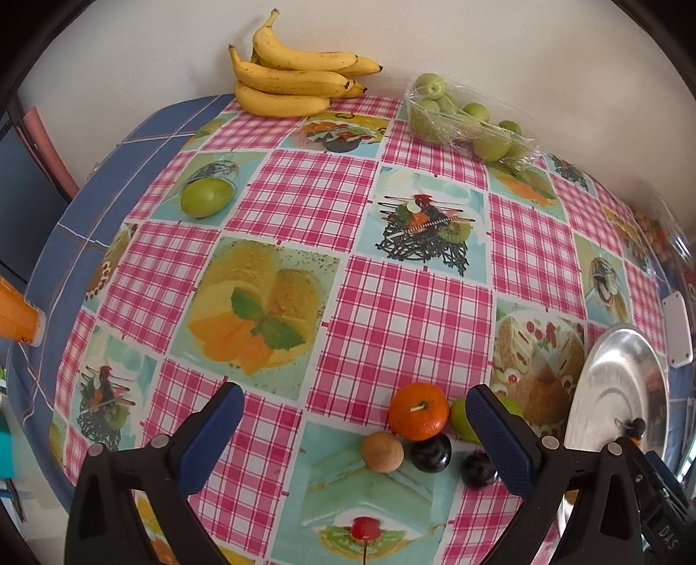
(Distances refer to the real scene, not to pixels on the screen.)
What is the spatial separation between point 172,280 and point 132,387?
10.2cm

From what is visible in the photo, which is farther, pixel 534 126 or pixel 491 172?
pixel 534 126

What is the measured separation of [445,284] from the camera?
0.655ft

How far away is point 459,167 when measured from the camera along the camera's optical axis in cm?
25.4

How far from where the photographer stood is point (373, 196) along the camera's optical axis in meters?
0.233

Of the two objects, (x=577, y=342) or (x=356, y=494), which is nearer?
(x=356, y=494)

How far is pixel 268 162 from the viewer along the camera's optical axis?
251 millimetres

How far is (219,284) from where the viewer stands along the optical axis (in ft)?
0.644

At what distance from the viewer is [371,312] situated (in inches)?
7.49

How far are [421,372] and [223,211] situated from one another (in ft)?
0.741

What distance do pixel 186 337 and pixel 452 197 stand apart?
0.886ft

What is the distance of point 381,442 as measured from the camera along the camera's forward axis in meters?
0.138

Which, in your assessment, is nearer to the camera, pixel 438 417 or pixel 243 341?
pixel 438 417

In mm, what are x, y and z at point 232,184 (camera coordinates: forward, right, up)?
(241, -127, 129)

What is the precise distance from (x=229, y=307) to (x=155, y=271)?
9.9 centimetres

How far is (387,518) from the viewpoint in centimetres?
13.4

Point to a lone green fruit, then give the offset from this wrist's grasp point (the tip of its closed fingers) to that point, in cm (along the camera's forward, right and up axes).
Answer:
(206,195), offset (7.1, -13.3, 13.5)

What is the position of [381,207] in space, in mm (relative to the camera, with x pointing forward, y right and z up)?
(229, 26, 89)

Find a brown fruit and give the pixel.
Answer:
(382, 451)
